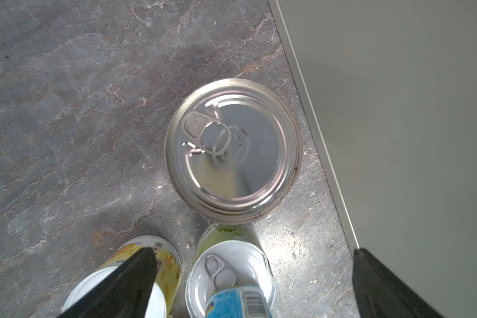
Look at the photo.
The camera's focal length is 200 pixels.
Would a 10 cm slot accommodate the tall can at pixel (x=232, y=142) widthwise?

Yes.

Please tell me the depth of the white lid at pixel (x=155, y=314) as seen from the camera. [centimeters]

15.6 cm.

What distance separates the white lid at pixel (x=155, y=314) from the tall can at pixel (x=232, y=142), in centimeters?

14.4 cm.

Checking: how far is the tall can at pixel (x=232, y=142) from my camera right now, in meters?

0.128 m.

